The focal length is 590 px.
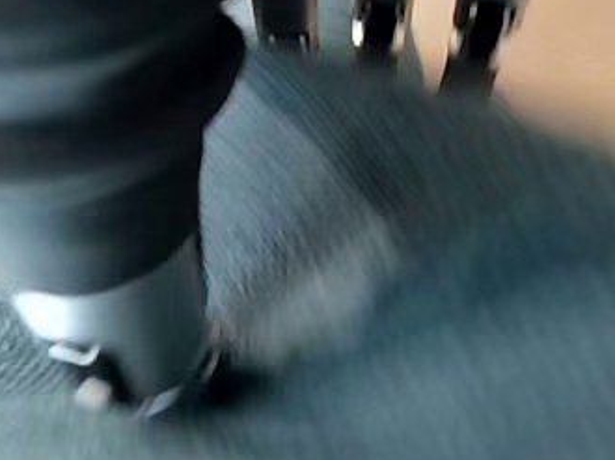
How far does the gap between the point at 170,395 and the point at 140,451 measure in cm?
1.3

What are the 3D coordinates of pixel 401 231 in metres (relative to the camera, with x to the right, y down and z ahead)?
(0.019, 0.000, 0.121)

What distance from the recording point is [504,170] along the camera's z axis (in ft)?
0.394

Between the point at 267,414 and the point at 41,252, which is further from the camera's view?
the point at 267,414

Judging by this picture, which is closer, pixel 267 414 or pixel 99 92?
pixel 99 92

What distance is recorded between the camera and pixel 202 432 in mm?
113

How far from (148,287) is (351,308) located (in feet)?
0.145

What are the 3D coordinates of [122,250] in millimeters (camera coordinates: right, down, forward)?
(-26, 3, 80)

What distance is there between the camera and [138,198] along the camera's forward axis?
2.86 inches

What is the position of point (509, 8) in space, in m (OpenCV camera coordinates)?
(0.047, -0.052, 0.140)

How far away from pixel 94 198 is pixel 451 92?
8.5 cm

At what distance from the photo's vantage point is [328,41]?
0.163 metres

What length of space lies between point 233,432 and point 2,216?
0.202 feet

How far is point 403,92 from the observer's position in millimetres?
120

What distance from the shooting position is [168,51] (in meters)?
0.059

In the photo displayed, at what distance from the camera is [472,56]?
14.1 centimetres

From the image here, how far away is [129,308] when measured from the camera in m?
0.091

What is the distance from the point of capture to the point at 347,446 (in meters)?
0.110

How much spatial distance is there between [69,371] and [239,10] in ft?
0.269
